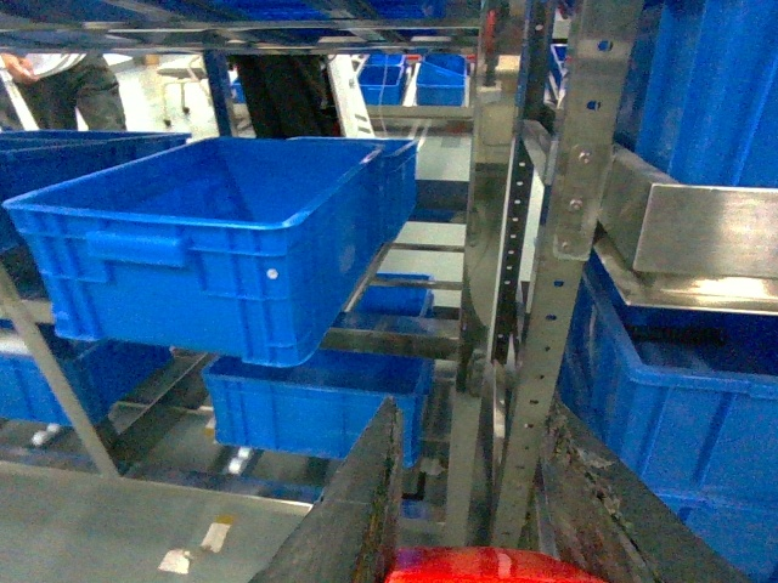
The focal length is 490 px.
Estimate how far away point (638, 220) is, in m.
0.390
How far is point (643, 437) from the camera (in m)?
0.565
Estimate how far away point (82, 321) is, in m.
0.552
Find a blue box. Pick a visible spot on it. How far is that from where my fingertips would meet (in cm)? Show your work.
Where the fingertips would meet: at (439, 412), depth ≈ 10.1 cm
Blue box: at (225, 245), depth ≈ 46.2 cm
Ahead = object depth - fingertip depth = 46.2 - 10.1 = 36.1 cm
Right of the fingertips ≈ -17.1 cm
Down from the fingertips ≈ -7.6 cm
Straight-line distance = sqrt(ahead^2 + right^2 + down^2) = sqrt(36.1^2 + (-17.1)^2 + (-7.6)^2) = 40.7 cm
